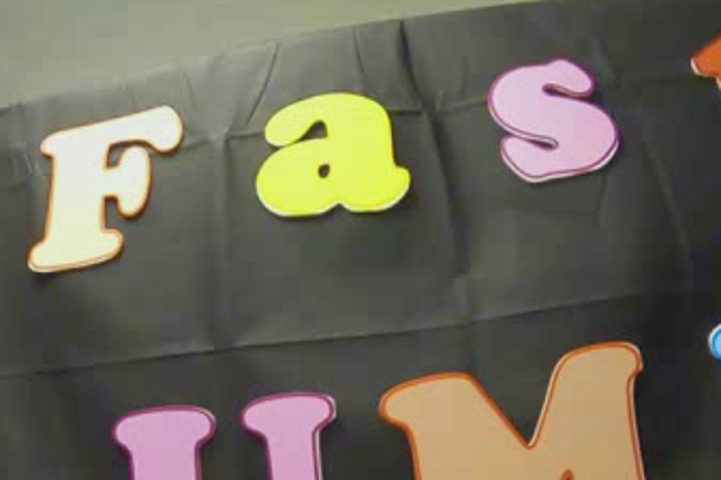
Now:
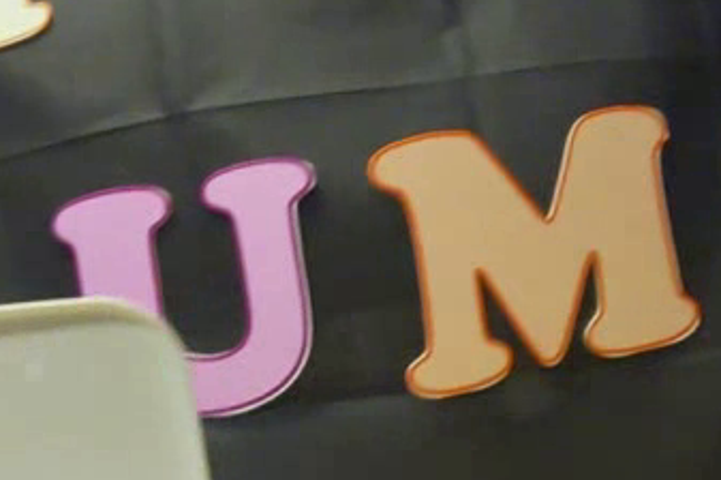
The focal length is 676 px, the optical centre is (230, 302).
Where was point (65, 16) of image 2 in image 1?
[134, 244]
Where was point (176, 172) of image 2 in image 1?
[220, 398]
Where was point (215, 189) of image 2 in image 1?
[252, 415]
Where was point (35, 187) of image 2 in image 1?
[100, 396]
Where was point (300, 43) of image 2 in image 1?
[332, 285]
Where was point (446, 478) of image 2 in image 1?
out of view
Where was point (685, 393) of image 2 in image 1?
out of view
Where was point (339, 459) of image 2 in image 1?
out of view
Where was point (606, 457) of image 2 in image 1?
out of view
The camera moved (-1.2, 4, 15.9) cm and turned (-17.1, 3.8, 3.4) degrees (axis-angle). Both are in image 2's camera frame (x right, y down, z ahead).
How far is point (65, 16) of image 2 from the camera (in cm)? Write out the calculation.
Same point in image 1: (134, 244)
Lens distortion: too large to triangulate
Estimated depth ≈ 87.3 cm
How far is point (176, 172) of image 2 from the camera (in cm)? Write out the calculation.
Same point in image 1: (220, 398)
Lens distortion: too large to triangulate
Estimated depth ≈ 82.5 cm
